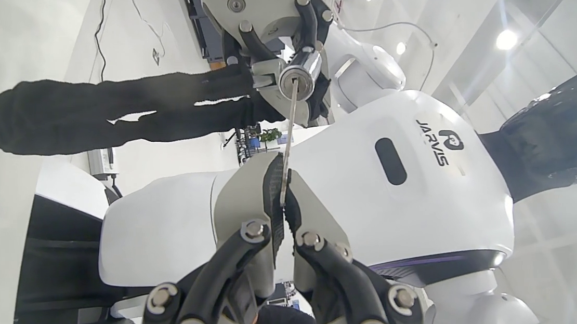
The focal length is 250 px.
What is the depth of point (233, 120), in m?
0.23
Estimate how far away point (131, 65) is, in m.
1.71
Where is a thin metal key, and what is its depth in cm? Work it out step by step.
Location: (293, 96)
Opposite edges: (281, 206), (295, 79)
Size in the image = √((295 - 281)² + (206 - 79)²) = 128 px
Physical size ≈ 6.5 cm
Depth = focal length × physical size / size in the image = 250 × 6.5 / 128 = 12.7 cm
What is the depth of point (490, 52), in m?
3.48
